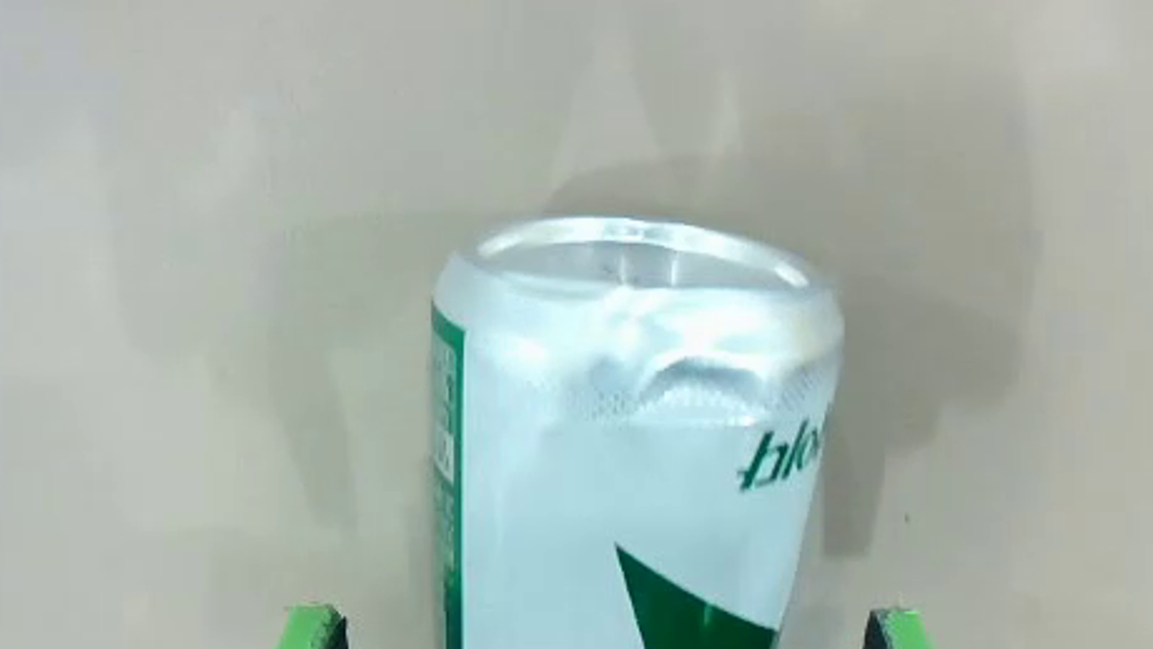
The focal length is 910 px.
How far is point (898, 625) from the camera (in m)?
0.12
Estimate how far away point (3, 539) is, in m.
0.17
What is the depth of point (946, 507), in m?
0.16
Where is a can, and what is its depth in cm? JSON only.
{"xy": [635, 372], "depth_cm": 9.7}
